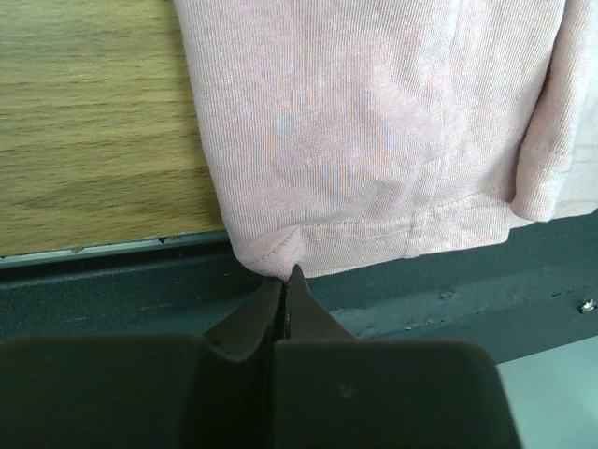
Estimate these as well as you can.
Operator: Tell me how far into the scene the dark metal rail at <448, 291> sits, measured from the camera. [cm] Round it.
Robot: 19 cm
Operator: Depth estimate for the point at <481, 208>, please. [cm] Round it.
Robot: 15 cm
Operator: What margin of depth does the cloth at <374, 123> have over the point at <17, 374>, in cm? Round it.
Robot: 8 cm
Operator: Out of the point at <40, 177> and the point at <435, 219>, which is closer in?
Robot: the point at <40, 177>
